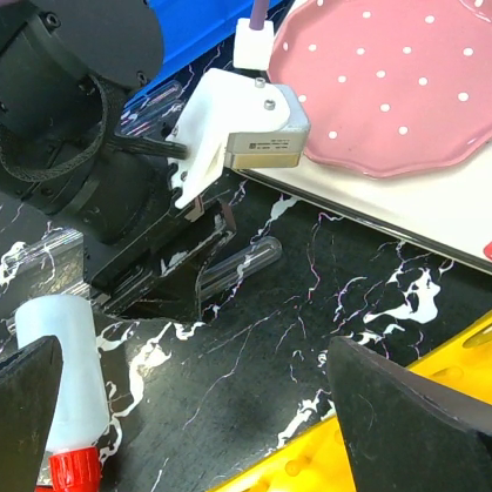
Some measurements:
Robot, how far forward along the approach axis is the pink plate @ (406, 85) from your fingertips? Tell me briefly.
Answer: 0.270 m.
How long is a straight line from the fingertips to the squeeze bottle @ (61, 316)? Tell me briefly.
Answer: roughly 0.214 m
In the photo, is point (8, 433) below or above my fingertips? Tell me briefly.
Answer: Point (8, 433) appears below the fingertips in the photo.
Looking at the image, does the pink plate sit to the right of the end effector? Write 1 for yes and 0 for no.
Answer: 1
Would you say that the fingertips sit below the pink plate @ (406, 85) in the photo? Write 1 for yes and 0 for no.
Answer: 1.
